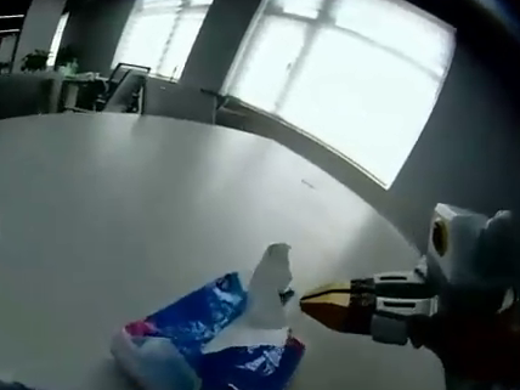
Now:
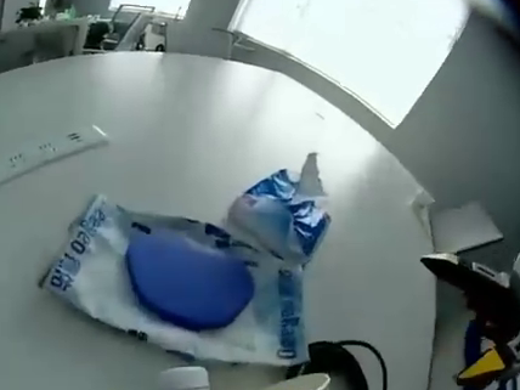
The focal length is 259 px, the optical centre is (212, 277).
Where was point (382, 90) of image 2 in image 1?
[374, 153]
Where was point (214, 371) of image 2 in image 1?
out of view
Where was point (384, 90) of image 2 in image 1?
[377, 153]
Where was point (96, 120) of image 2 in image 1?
out of view
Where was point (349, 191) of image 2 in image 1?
hidden
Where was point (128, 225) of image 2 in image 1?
out of view
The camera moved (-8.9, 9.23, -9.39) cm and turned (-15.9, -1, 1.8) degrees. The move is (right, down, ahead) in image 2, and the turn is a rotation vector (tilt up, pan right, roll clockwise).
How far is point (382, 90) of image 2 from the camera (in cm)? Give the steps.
Match in image 1: (374, 153)
Lens distortion: too large to triangulate
Depth ≈ 118.4 cm
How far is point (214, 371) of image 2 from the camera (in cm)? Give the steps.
Match in image 1: out of view, so can't triangulate
Depth ≈ 18.3 cm
